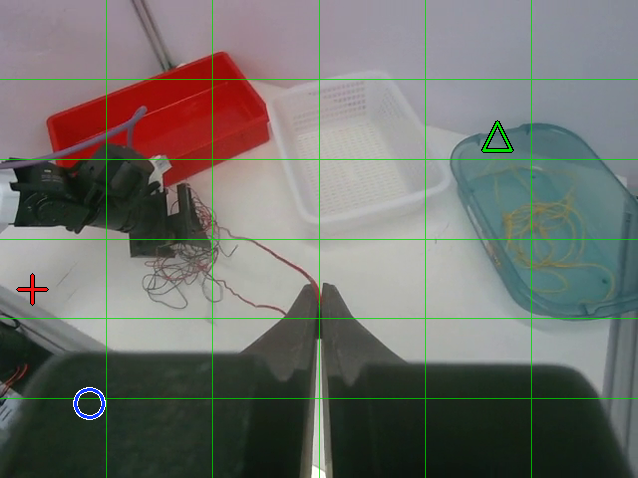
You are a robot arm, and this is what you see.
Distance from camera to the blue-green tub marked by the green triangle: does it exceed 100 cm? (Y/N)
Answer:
N.
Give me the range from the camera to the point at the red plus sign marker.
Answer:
71.5 cm.
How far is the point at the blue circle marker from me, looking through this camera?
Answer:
3.1 cm.
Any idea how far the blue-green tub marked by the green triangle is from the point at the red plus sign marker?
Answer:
92.7 cm.
